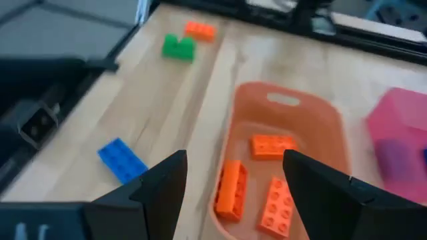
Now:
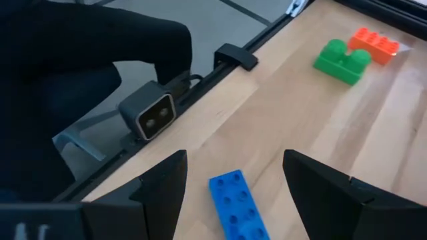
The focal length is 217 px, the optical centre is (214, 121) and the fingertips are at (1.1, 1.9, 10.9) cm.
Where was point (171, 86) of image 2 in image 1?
[44, 100]
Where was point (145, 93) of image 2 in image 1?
[20, 109]
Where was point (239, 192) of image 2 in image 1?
[120, 150]
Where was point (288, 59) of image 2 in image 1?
[144, 56]
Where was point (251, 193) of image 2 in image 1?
[133, 151]
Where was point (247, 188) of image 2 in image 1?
[129, 148]
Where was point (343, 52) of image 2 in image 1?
[176, 41]
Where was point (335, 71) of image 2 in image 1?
[178, 55]
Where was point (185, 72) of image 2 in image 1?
[52, 87]
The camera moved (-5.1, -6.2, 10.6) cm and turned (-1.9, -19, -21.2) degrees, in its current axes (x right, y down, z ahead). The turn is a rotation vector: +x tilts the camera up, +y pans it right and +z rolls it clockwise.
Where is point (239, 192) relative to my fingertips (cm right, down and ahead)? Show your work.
In image 1: (120, 150)
Lens distortion: small
Corrected for the turn = (120, 150) rotated by (1.9, 19, 21.2) degrees = (193, 120)
Disparity in y = 120 - 192 = -72 px
Pixels from centre = 120 - 121 = -1 px
Depth = (focal length * move down - pixels from centre * move ahead) / disparity = (217 * (-6.2) - (-1) * 10.6) / (-72) = (-1345.4 - (-10.6)) / (-72) = -1334.8 / (-72) = 18.5 cm
Right of the camera = (x - centre x) * depth / focal length = (239 - 214) * 18.5 / 217 = 2.1 cm
Down from the camera = (y - centre y) * depth / focal length = (192 - 121) * 18.5 / 217 = 6.1 cm
From the fingertips = (right, down, depth) - fingertips = (2.1, 6.1, 18.5) - (1.1, 1.9, 10.9) = (1.0, 4.2, 7.6) cm
Would the fingertips close on that exact spot? no
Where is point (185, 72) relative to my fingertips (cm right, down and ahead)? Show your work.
In image 1: (52, 87)
Lens distortion: small
Corrected for the turn = (52, 87) rotated by (1.9, 19, 21.2) degrees = (162, 49)
Disparity in x = 162 - 185 = -23 px
Pixels from centre = 162 - 214 = -52 px
Depth = (focal length * move right - pixels from centre * move ahead) / disparity = (217 * (-5.1) - (-52) * 10.6) / (-23) = (-1106.7 - (-551.2)) / (-23) = -555.5 / (-23) = 24.2 cm
Right of the camera = (x - centre x) * depth / focal length = (185 - 214) * 24.2 / 217 = -3.2 cm
Down from the camera = (y - centre y) * depth / focal length = (72 - 121) * 24.2 / 217 = -5.5 cm
From the fingertips = (right, down, depth) - fingertips = (-3.2, -5.5, 24.2) - (1.1, 1.9, 10.9) = (-4.3, -7.4, 13.3) cm
Would the fingertips close on that exact spot? no
